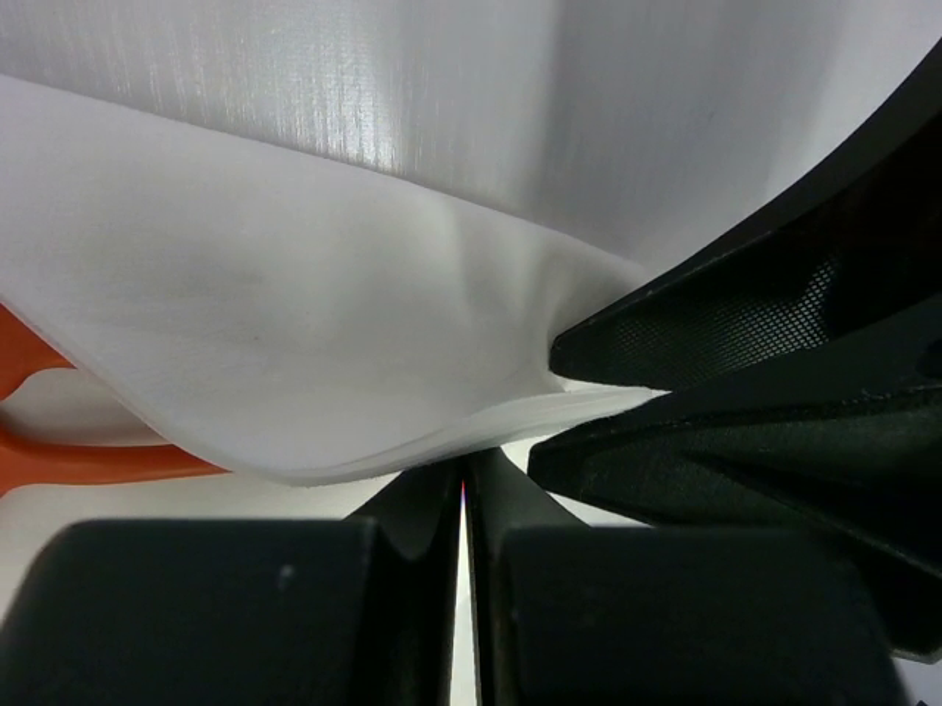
Query: does the gripper need to shift left to line up with the orange fork
(Y/N)
Result: Y.
Query: what is distance of the orange fork to the camera
Use centimetres. Digits only.
Result: 10.8
